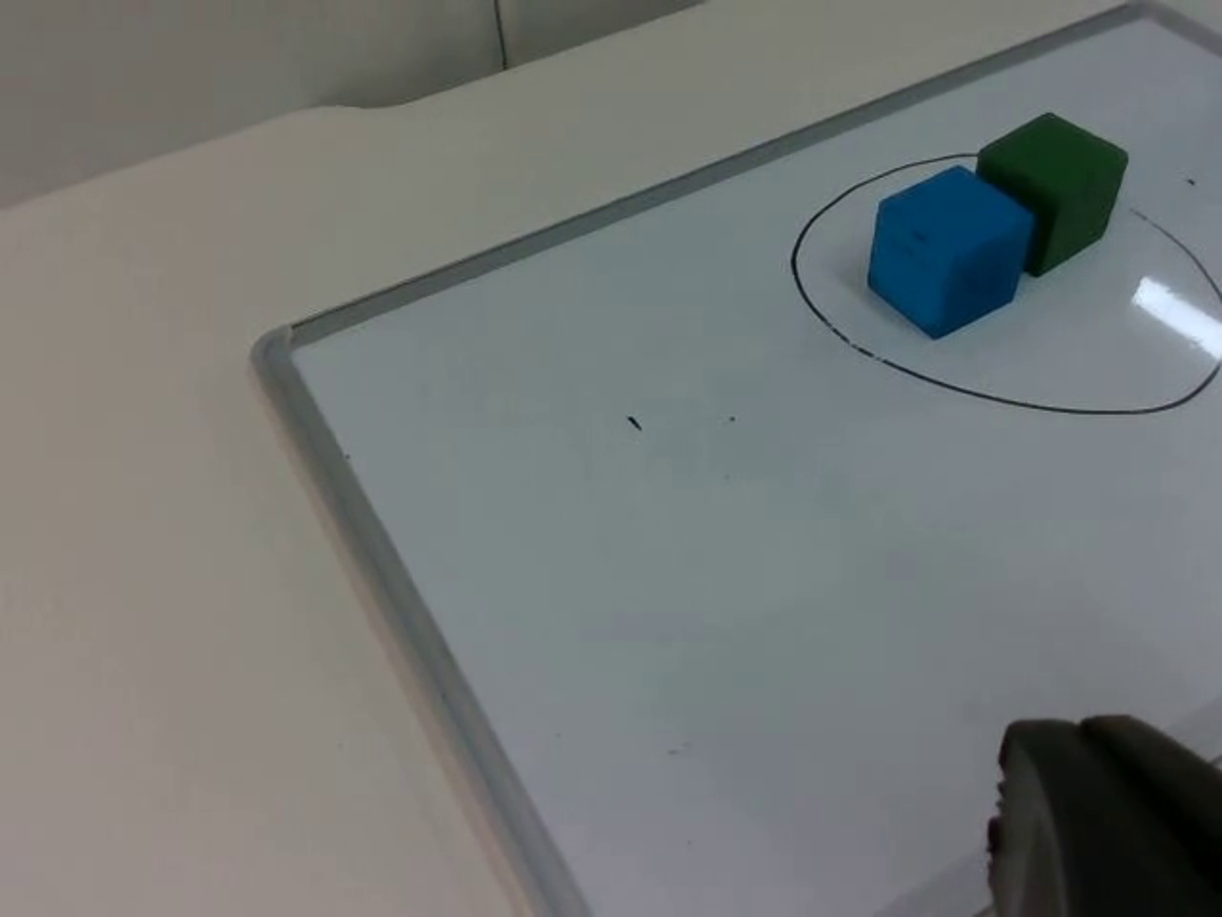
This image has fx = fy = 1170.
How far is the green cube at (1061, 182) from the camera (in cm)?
56.7
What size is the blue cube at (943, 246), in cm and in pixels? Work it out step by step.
Actual size ≈ 7.9 cm
Endpoints: (885, 201), (1012, 299)
Apparent size = √((1012 - 885)² + (299 - 201)²) = 160 px
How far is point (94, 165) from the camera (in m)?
0.694
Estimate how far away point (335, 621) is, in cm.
46.8
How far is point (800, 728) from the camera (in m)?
0.424
